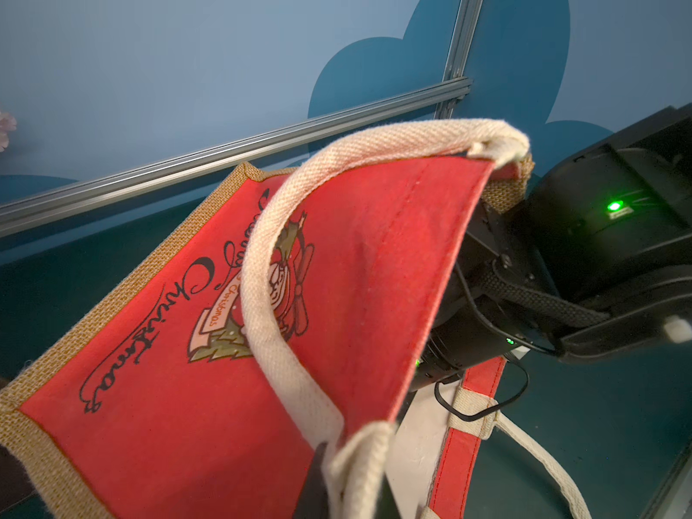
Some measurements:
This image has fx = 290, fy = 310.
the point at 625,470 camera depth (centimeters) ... 29.2
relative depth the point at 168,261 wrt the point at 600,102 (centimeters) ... -30.3
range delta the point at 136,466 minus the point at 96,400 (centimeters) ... -3.7
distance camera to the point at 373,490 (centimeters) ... 6.5
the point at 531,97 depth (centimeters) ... 61.9
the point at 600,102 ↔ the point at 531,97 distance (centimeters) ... 11.7
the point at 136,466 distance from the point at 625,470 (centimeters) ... 43.9
